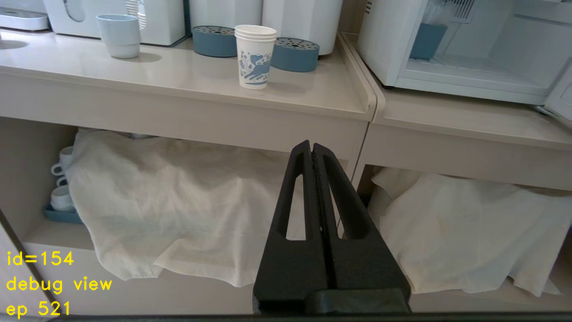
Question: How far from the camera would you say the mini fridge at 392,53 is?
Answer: 58.5 cm

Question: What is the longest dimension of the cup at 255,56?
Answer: 11.4 cm

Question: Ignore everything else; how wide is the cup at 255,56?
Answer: 6.0 cm

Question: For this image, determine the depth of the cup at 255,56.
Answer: 50.4 cm

